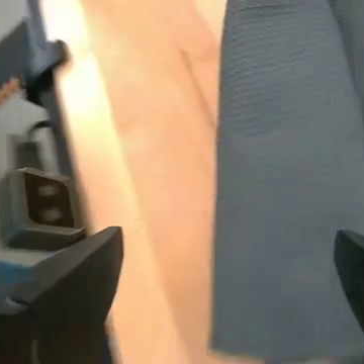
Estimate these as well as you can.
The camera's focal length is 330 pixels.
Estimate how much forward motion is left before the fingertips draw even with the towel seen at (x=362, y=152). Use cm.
5.5cm
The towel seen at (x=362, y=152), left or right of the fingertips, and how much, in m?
0.066m to the right
